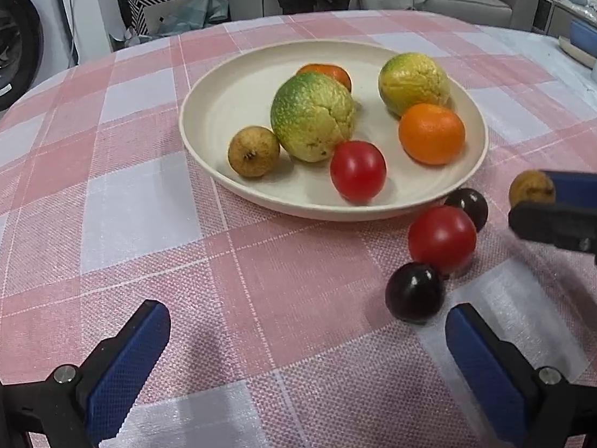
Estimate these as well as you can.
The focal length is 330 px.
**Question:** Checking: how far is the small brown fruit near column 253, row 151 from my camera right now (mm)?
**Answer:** 162

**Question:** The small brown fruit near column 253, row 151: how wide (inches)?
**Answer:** 1.1

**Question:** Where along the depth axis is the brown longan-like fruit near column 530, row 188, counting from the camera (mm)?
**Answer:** 123

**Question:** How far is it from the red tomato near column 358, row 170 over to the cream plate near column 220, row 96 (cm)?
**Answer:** 12.8

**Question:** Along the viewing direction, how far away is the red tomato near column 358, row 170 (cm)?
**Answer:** 15.4

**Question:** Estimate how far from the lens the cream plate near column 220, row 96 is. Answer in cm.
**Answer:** 22.5

